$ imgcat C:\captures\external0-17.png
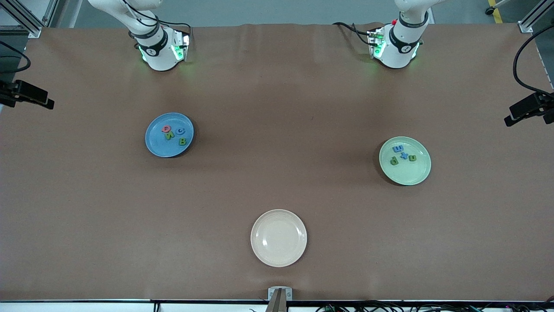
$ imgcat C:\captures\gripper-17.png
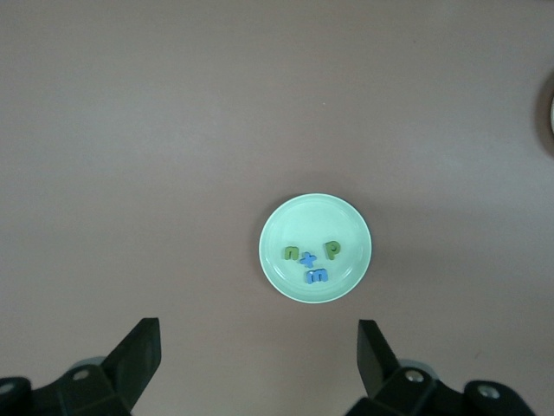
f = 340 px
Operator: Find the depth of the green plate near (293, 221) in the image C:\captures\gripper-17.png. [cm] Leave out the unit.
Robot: 61.1
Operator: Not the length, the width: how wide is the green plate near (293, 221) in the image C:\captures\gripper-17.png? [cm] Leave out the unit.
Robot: 20.1
